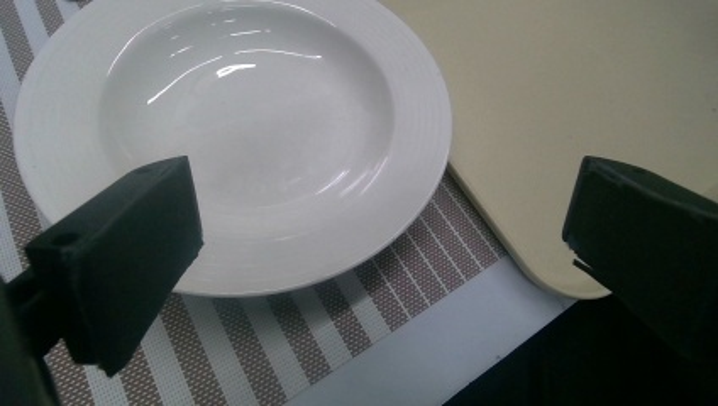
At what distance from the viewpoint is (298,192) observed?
199 millimetres

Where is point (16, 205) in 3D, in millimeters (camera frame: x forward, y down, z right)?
(181, 1, -170)

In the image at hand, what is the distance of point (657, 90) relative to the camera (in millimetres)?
281

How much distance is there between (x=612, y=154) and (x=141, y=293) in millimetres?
282

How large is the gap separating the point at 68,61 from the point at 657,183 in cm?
24.9

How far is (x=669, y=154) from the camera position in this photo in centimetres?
25.5

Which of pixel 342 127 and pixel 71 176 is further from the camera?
pixel 342 127

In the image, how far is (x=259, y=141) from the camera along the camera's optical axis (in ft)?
0.690

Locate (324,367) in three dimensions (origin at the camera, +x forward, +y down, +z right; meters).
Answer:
(0.169, 0.076, -0.016)

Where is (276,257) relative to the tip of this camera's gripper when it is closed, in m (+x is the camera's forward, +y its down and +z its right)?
(0.056, 0.029, -0.041)

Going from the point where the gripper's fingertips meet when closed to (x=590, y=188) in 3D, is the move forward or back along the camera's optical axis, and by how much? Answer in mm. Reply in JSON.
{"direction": "back", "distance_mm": 28}

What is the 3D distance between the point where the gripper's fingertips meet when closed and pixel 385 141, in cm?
10.3

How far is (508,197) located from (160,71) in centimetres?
21.9

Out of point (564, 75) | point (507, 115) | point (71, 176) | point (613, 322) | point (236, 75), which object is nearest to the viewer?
point (71, 176)

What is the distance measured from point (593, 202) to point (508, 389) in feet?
0.438

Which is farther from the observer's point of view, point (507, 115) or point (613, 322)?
point (507, 115)

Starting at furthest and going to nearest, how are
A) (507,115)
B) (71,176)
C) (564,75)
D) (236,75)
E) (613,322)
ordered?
(564,75) > (507,115) > (236,75) > (613,322) > (71,176)

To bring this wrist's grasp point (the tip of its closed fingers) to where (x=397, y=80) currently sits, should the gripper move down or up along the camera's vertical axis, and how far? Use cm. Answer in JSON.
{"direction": "up", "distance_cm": 6.8}

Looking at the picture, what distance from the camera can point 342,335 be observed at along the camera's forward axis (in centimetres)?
17.7

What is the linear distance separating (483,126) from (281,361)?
0.608 feet

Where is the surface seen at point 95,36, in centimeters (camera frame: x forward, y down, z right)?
(19.6, -9.0, -14.2)

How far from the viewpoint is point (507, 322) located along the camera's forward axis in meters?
0.191

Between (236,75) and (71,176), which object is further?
(236,75)

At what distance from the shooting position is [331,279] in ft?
0.615

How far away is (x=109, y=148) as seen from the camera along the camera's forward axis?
0.590ft

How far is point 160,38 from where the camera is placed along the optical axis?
0.211 meters
